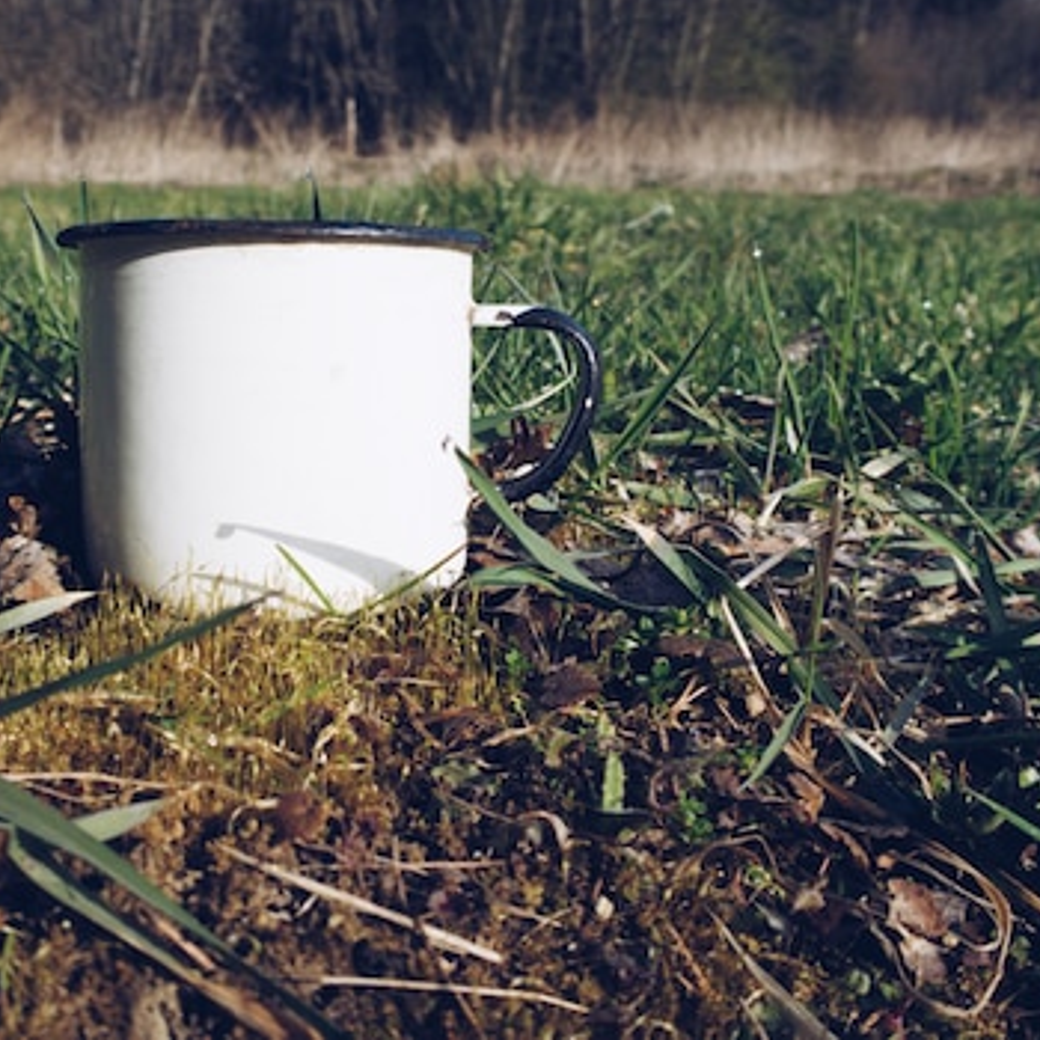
- the white mug @ (286,405) real width: 10.6 cm
- object length the dark rim of mug @ (265,233): 8.3 cm
- the twig @ (438,988) length estimate: 5.0 cm
- the white mug @ (286,405) depth estimate: 31.5 cm
